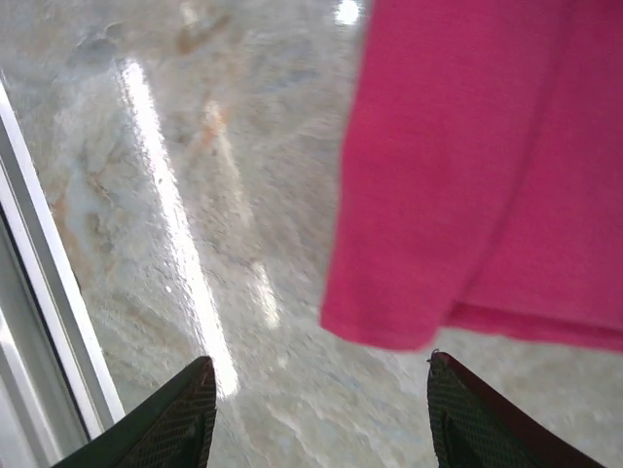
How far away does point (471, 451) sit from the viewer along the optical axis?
0.232ft

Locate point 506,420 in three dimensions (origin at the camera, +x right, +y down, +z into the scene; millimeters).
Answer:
(31, 30, 61)

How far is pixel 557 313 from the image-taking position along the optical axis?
19.4 cm

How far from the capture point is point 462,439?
0.075 m

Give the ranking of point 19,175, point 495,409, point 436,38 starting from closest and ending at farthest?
point 495,409 < point 436,38 < point 19,175

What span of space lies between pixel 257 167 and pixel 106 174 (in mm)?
80

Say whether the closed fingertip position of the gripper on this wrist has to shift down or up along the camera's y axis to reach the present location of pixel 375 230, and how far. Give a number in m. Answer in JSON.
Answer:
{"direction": "up", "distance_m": 0.037}

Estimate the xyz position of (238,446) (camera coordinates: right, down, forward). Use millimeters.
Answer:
(-45, 123, 222)

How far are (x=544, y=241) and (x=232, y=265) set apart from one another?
160mm

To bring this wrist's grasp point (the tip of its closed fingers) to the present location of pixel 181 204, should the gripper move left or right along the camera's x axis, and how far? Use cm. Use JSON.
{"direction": "left", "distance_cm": 7.2}

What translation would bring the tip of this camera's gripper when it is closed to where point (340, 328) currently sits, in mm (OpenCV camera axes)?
(11, 15, 110)

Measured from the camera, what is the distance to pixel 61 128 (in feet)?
0.640

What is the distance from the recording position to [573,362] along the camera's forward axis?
0.203 meters

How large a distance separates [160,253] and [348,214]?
10.2 centimetres

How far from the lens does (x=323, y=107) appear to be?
0.187 m

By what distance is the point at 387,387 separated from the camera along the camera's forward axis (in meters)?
0.211

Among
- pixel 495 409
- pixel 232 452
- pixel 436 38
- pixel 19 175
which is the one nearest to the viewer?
pixel 495 409

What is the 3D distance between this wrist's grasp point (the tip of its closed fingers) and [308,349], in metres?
0.118

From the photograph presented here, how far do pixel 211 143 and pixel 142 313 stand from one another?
0.100 meters

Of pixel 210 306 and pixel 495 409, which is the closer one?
pixel 495 409

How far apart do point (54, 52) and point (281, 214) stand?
0.139 meters

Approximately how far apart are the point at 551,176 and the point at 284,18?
0.150m

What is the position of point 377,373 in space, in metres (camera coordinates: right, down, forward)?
(0.034, 0.076, 0.210)

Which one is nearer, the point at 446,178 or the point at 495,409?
the point at 495,409

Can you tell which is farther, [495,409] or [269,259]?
[269,259]

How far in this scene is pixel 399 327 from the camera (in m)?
0.201

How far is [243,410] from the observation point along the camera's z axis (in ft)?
0.713
